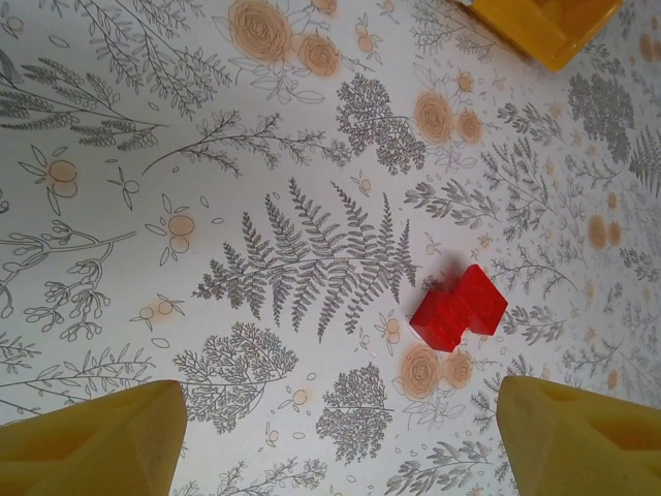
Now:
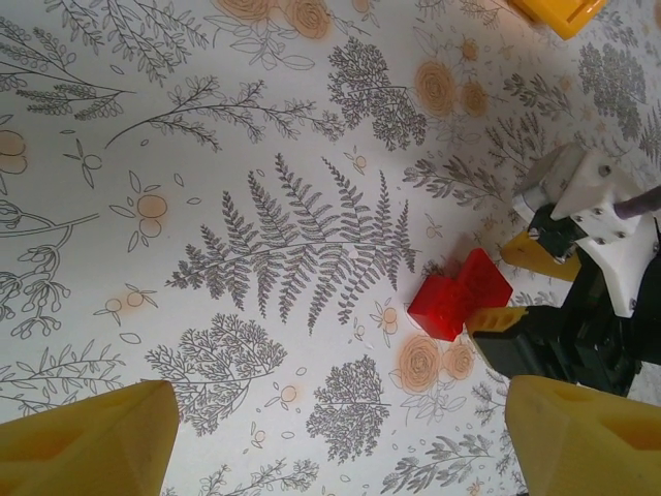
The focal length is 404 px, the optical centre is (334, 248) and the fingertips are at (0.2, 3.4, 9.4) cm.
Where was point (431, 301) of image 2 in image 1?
[431, 314]
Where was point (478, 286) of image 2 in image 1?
[475, 300]
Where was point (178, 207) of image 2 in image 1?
[203, 226]
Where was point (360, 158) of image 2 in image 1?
[365, 182]
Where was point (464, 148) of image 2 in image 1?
[461, 171]
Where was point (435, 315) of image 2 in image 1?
[435, 327]
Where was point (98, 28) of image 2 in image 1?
[139, 71]
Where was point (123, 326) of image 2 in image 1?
[154, 331]
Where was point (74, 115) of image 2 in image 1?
[117, 146]
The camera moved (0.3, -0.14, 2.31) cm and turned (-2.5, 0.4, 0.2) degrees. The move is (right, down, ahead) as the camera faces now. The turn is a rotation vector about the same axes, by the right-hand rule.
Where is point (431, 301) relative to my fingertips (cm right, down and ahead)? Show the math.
In image 1: (431, 314)
Lens distortion: small
With the camera's turn undone = (431, 314) rotated by (2.5, -0.4, -0.2) degrees = (428, 296)
Disparity in y = 296 − 301 = -5 px, too small to triangulate
Estimated depth ≈ 26.1 cm
Right of the camera = (x − centre x) × depth ÷ focal length = (431 − 334) × 26.1 ÷ 404 = 6.3 cm
Down from the camera = (y − centre y) × depth ÷ focal length = (301 − 248) × 26.1 ÷ 404 = 3.4 cm
Offset = (right, down, depth) − fingertips = (6.3, 3.4, 26.1) − (0.2, 3.4, 9.4) = (6.1, 0.0, 16.7) cm
Is that point where the fingertips would close? no
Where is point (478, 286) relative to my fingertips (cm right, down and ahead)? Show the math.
In image 1: (475, 300)
Lens distortion: small
With the camera's turn undone = (475, 300) rotated by (2.5, -0.4, -0.2) degrees = (471, 282)
Disparity in x = 471 − 478 = -7 px, too small to triangulate
Estimated depth ≈ 27.6 cm
Right of the camera = (x − centre x) × depth ÷ focal length = (478 − 334) × 27.6 ÷ 404 = 9.8 cm
Down from the camera = (y − centre y) × depth ÷ focal length = (286 − 248) × 27.6 ÷ 404 = 2.6 cm
Offset = (right, down, depth) − fingertips = (9.8, 2.6, 27.6) − (0.2, 3.4, 9.4) = (9.6, -0.8, 18.2) cm
Is that point where the fingertips would close? no
